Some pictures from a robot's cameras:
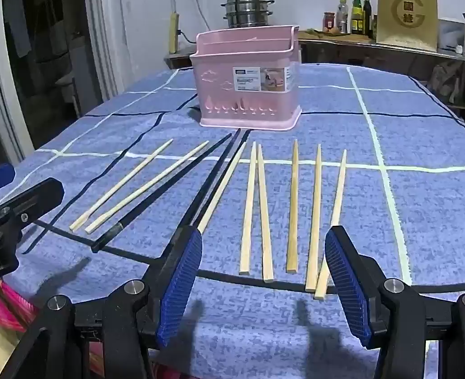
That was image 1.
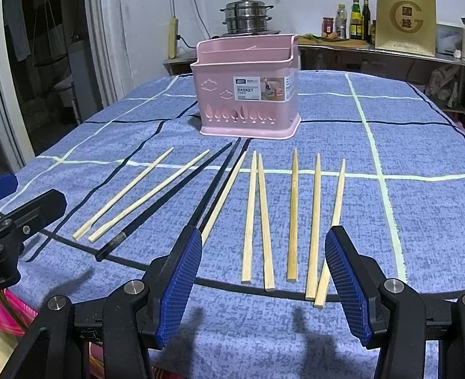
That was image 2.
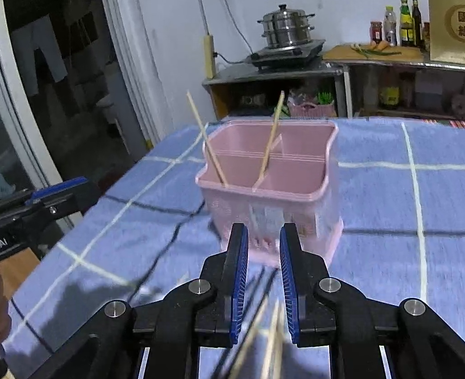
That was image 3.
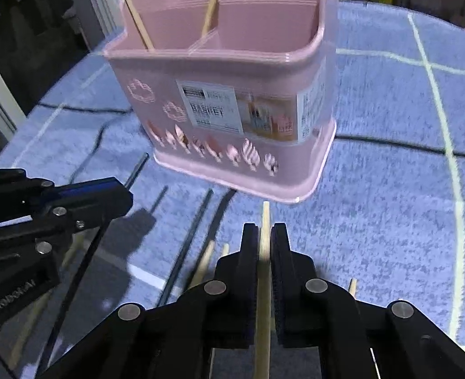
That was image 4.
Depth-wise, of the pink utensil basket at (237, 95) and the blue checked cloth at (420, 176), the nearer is the pink utensil basket.
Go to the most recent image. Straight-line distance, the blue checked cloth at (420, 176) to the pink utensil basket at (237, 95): 5.9 inches.
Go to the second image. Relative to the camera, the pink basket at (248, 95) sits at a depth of 14.2 inches.
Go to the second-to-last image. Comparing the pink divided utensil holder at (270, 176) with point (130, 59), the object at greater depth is point (130, 59).
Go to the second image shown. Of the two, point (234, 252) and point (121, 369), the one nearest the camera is point (121, 369).
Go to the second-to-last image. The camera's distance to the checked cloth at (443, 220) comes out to 11.0 inches.
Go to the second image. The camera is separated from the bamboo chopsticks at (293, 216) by 9.5 inches.
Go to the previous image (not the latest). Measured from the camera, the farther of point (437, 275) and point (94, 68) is point (94, 68).
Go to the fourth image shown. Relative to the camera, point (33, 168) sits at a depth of 11.1 inches.
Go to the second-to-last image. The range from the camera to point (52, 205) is 6.1 inches.
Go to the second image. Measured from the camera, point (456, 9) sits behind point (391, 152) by 25.5 inches.
